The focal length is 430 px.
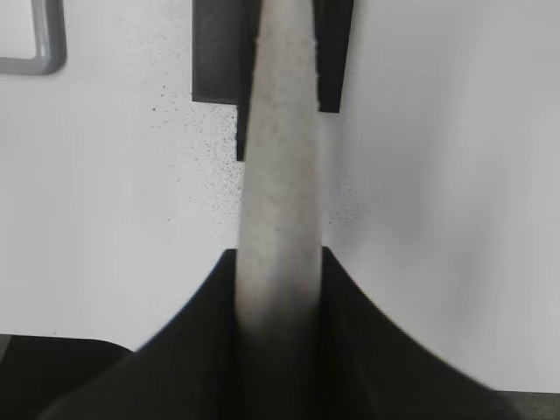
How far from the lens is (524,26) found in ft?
0.721

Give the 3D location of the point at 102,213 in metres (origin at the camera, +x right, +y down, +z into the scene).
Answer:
(-0.104, 0.012, 0.251)

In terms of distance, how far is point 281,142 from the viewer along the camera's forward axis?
90 millimetres

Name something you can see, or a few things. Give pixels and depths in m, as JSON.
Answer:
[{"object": "pale knife handle", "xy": [277, 157], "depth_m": 0.090}]

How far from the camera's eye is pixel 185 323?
8.1 centimetres

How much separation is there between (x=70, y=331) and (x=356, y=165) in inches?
8.24

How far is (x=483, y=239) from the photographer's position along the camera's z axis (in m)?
0.265

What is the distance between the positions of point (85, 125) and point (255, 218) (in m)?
0.179

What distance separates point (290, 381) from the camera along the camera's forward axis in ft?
0.278

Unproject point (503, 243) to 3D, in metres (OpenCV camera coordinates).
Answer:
(0.136, 0.031, 0.266)

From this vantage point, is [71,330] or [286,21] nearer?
[286,21]

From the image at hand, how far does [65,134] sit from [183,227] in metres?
0.081

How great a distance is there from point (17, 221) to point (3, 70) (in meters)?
0.086

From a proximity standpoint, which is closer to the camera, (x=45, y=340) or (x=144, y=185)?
(x=144, y=185)

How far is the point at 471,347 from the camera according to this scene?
0.966 ft

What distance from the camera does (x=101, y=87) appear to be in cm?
22.5

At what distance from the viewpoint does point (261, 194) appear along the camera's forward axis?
0.296 ft

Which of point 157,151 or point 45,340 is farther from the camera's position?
point 45,340
